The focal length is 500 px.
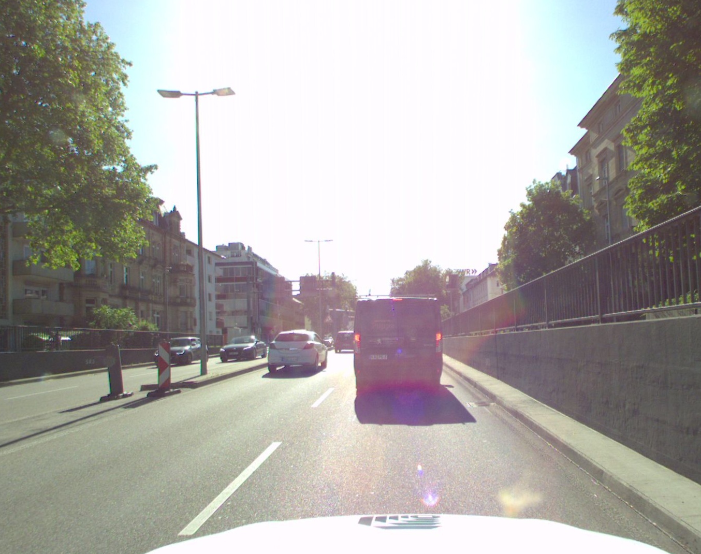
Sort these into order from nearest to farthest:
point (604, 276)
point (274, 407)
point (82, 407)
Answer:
point (604, 276), point (274, 407), point (82, 407)

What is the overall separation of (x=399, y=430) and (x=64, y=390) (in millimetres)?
12580

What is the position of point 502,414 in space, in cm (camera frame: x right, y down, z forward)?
(258, 229, 806)

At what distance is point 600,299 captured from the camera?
663cm

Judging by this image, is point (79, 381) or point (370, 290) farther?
point (79, 381)

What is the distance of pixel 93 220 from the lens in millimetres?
28307

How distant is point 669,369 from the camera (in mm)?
4317

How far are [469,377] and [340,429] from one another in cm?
656

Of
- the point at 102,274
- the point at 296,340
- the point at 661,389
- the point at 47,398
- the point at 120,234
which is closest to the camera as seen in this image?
the point at 661,389

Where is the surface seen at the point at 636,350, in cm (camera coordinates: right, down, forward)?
(299, 75, 494)

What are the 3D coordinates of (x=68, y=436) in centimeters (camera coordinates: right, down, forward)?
(-397, 225, 733)

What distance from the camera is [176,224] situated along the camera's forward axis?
6704cm

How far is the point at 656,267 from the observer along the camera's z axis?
525 cm

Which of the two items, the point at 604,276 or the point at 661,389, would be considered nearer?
the point at 661,389

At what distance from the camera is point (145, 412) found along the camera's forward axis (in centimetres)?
933

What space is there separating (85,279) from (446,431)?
44498 mm

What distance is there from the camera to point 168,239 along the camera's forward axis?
63770mm

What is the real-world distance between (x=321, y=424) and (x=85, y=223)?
80.5 feet

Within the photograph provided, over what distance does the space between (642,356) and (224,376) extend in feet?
40.9

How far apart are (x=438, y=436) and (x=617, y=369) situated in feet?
8.28

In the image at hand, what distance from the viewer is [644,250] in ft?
17.9

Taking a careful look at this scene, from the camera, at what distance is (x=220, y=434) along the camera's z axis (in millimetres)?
7268

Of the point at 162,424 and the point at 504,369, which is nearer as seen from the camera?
the point at 162,424
